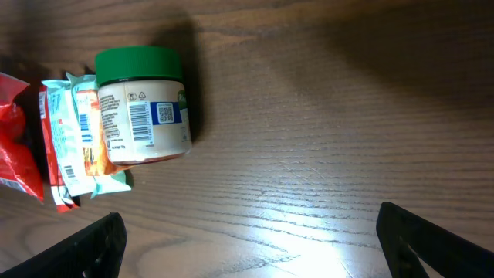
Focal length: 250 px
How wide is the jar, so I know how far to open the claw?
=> 0.063 meters
